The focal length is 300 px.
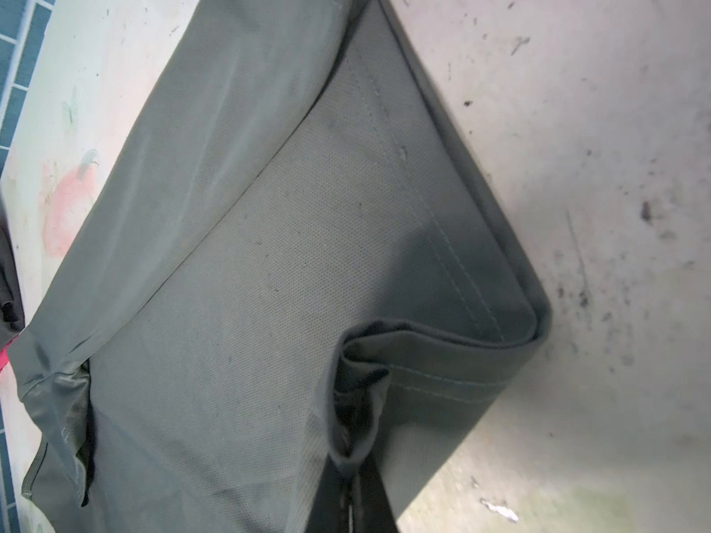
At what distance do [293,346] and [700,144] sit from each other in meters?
0.153

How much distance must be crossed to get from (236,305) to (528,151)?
0.504ft

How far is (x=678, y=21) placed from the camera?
0.275 feet

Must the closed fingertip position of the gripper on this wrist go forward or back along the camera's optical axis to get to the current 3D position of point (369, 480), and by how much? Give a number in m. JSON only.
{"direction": "back", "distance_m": 0.021}

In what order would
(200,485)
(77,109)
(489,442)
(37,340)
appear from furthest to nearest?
(37,340) > (77,109) > (200,485) > (489,442)

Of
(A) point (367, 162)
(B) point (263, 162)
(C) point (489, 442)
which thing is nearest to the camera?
(C) point (489, 442)

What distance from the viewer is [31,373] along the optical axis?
1.122ft

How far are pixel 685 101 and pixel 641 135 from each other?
0.41 inches

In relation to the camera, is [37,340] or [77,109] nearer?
[77,109]

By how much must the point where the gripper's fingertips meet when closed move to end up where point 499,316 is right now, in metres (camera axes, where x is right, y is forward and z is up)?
(0.053, 0.011, 0.038)

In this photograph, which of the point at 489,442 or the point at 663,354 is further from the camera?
the point at 489,442

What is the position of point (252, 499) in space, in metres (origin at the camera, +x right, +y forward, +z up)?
(-0.058, 0.161, -0.122)

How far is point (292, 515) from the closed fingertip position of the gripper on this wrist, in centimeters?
8.7

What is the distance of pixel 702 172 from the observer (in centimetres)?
8.1

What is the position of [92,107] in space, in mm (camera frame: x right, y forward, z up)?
(-241, 272, 136)

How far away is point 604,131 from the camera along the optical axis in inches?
3.59

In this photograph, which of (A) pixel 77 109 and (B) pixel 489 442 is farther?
(A) pixel 77 109

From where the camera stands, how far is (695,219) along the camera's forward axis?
8.2 centimetres

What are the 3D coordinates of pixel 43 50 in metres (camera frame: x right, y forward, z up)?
(-0.351, 0.335, 0.226)

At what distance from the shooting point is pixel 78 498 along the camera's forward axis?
0.293m

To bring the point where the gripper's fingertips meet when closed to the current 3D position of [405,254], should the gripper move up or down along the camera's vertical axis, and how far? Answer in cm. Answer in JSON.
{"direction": "up", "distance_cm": 5.8}

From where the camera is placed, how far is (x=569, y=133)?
3.75 inches

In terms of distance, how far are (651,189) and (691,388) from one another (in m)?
0.051

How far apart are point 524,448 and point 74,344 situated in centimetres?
37.8

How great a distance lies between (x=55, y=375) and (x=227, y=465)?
0.253 m

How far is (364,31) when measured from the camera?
127mm

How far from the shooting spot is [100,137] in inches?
10.38
